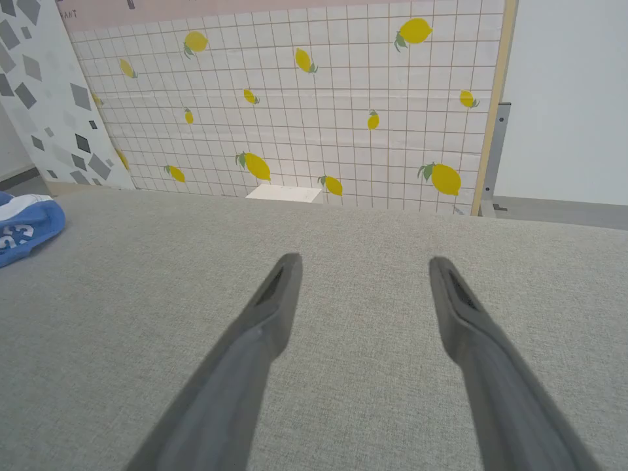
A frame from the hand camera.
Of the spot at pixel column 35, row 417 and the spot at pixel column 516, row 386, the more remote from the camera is the spot at pixel column 35, row 417.
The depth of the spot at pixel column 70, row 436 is 22.8 cm.
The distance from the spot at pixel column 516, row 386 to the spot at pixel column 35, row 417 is 31.4 cm.
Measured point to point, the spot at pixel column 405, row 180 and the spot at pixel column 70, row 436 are 83.9 cm apart.
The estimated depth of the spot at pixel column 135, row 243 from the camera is 41.9 cm.
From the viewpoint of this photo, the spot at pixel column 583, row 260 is 30.1 cm away.
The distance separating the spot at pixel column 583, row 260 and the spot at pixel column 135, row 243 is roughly 50.9 cm.
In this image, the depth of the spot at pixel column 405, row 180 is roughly 89.3 cm.
